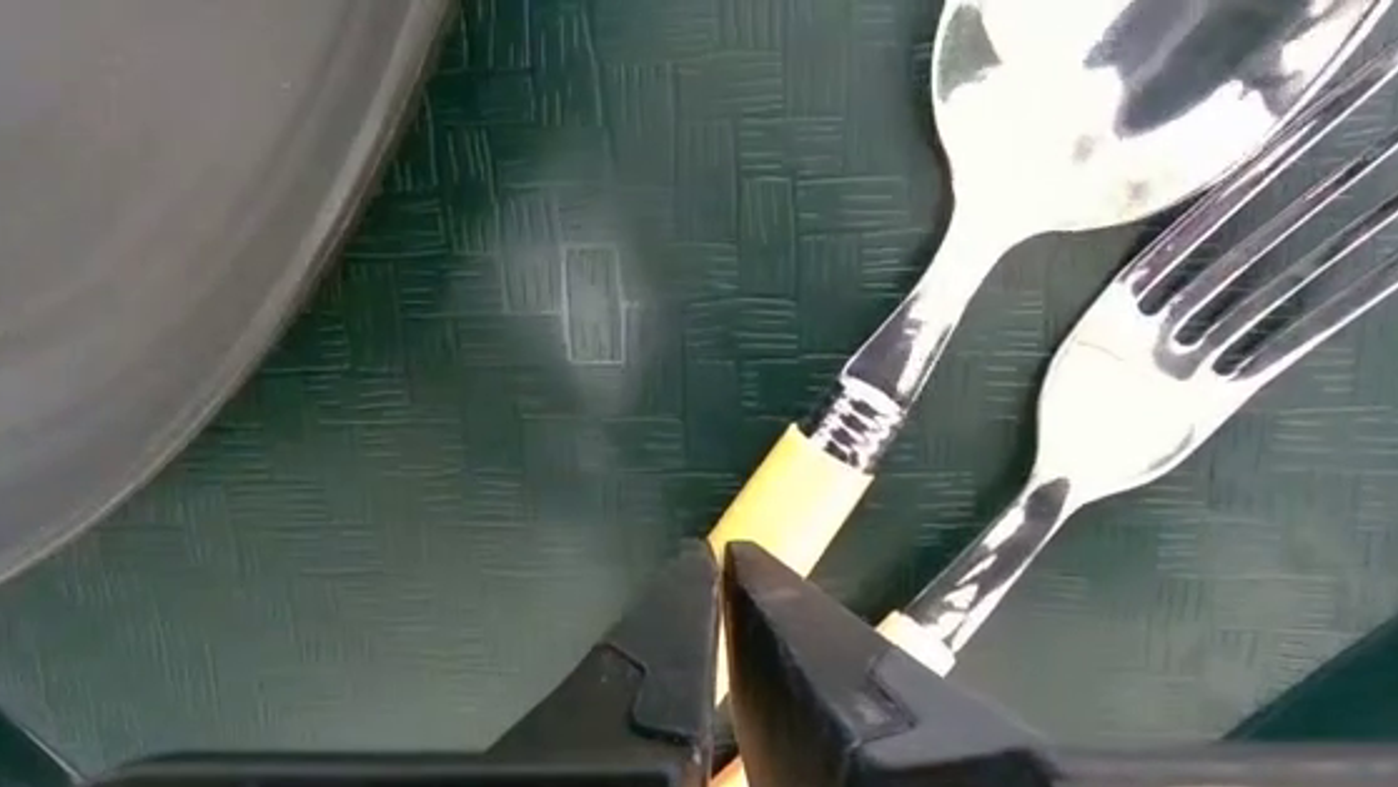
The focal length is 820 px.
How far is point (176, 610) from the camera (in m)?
0.137
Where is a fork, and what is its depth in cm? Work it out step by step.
Pixel: (1158, 367)
Endpoints: (1113, 284), (1225, 419)
Size in pixels = √((1225 - 1113)² + (419 - 284)²) = 175 px
Physical size ≈ 2.4 cm
Depth = focal length × physical size / size in pixels = 820 × 2.4 / 175 = 11.2 cm
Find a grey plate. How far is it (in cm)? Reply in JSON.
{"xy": [124, 146], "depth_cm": 11.7}
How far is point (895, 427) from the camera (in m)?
0.114
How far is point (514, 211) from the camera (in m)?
0.115
